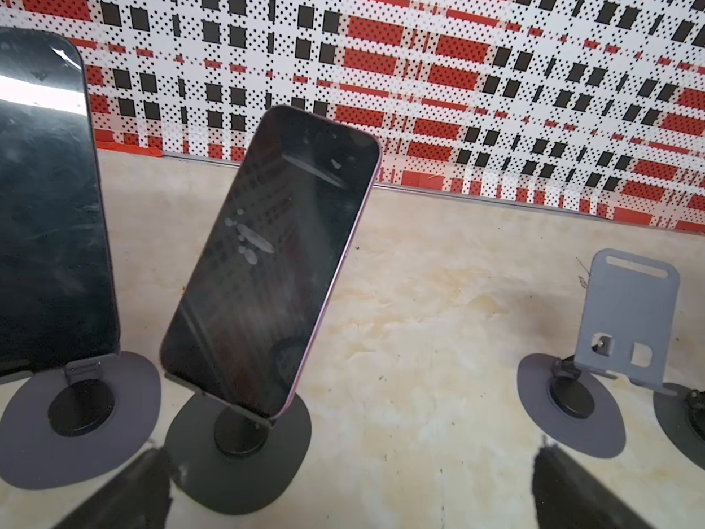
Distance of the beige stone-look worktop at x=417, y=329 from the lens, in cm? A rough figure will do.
34 centimetres
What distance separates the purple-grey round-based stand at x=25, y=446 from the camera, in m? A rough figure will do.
0.21 metres
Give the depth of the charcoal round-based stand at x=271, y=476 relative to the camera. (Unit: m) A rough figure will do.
0.23 metres
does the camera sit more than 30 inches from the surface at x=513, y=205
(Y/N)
N
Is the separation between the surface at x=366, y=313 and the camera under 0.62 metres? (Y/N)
Y
